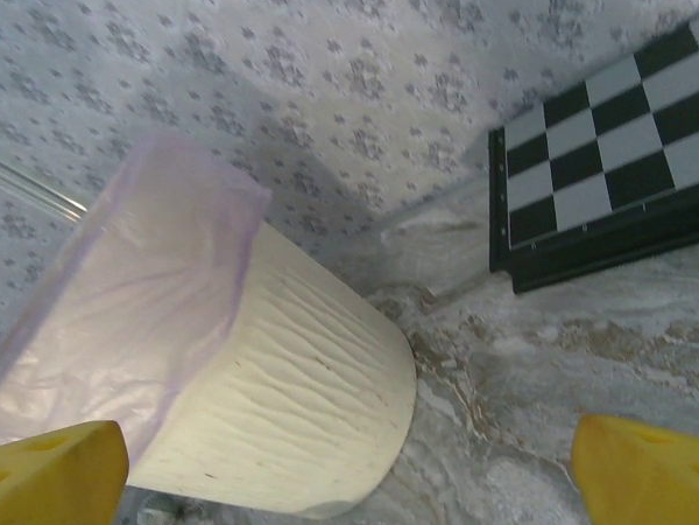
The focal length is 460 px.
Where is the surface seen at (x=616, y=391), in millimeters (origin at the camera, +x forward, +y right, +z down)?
(301, 178, 86)

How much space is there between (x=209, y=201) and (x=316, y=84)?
24.5 centimetres

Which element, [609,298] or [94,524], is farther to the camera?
[609,298]

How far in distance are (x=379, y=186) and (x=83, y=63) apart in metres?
0.379

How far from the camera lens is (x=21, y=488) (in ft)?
0.212

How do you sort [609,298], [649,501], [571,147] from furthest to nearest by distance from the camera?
[571,147] → [609,298] → [649,501]

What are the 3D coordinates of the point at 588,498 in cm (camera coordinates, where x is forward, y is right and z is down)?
(8.9, 4.7, 4.7)

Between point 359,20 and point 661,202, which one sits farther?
point 359,20

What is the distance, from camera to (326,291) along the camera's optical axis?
0.378 m

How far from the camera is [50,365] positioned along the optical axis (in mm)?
229

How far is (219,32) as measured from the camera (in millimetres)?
458

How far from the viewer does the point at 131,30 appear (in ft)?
1.564

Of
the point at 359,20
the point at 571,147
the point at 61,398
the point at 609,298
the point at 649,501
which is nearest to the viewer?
the point at 649,501

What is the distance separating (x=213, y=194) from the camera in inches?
12.17

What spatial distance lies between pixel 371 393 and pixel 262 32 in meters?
0.360

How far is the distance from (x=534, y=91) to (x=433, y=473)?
365 mm

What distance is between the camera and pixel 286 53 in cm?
46.4

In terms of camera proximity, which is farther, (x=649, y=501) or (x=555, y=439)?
(x=555, y=439)

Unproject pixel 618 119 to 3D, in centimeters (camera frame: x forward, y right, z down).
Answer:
(36.4, 21.5, -11.4)

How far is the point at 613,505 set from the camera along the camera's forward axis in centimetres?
8.1

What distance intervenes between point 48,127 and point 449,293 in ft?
1.926

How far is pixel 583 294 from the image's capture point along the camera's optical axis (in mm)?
354

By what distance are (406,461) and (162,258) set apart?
0.880 ft
